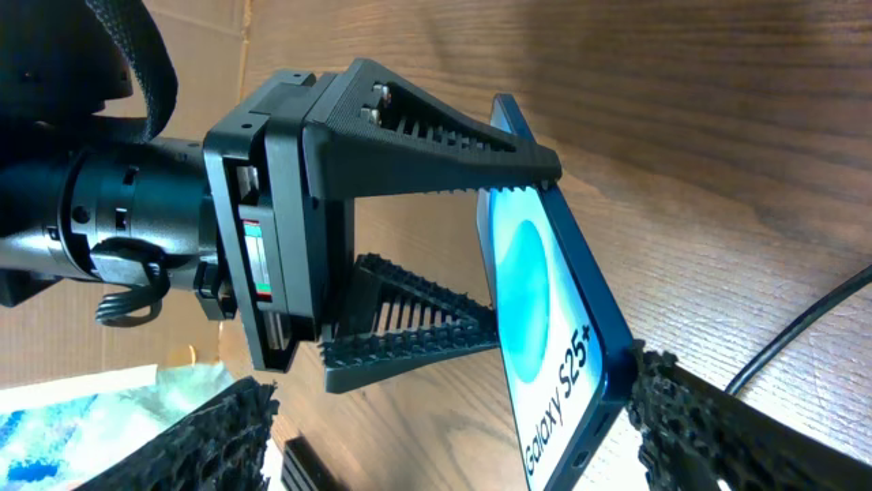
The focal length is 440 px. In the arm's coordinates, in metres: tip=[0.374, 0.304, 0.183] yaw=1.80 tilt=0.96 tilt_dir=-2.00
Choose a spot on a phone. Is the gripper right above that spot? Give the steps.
Phone: at (562, 325)
Where the gripper would land: (552, 377)
Offset right in the image ~ 0.006 m
Offset up in the image ~ 0.015 m
Image right, in the arm's axes = (cos(yaw), sin(yaw)) = (cos(1.80), sin(1.80)) = (-0.227, 0.974)
Image up, in the arm's axes = (-sin(yaw), cos(yaw)) = (-0.974, -0.227)
Move = offset right * image right + offset up * image up = 0.006 * (-0.227, 0.974) + 0.015 * (-0.974, -0.227) = (-0.016, 0.002) m
New position = tip + move = (0.374, 0.304) + (-0.016, 0.002) = (0.358, 0.306) m
Length of the move = sqrt((-0.016)**2 + 0.002**2) = 0.016 m
Lined up (within 0.02 m)? 0.016 < 0.02, so yes
